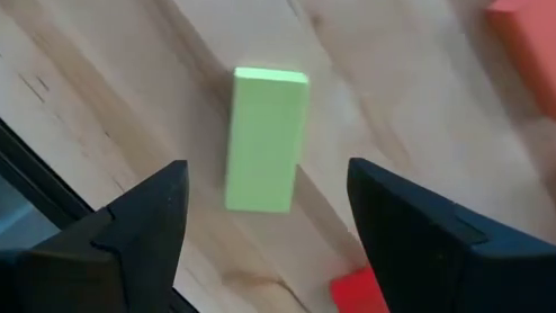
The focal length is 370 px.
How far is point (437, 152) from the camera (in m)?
0.168
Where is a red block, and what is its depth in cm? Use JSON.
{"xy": [355, 289], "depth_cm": 18.8}
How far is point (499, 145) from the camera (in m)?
0.167
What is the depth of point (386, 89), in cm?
15.8
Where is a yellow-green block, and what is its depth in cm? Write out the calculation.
Position in the image: (263, 137)
Edges: (260, 211), (272, 69)
Apparent size = √((272 − 260)² + (211 − 69)²) = 143 px
Real size ≈ 6.4 cm
Depth = focal length × real size / apparent size = 370 × 6.4 / 143 = 16.6 cm
